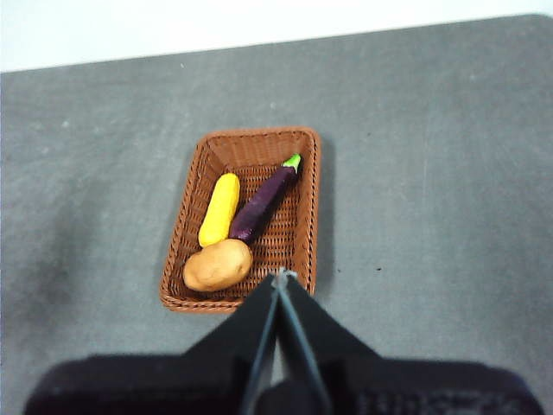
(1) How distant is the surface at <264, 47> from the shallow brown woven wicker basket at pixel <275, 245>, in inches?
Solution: The distance is about 18.3 in.
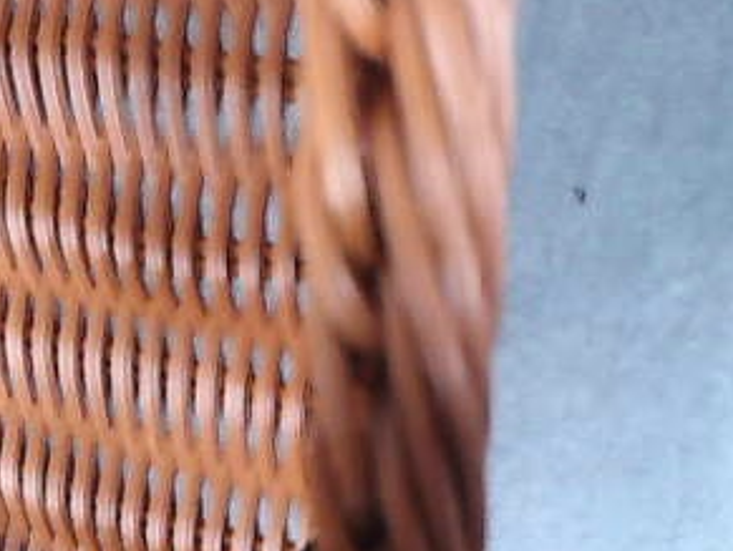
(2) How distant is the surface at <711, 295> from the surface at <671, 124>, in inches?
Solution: The distance is about 1.8 in.
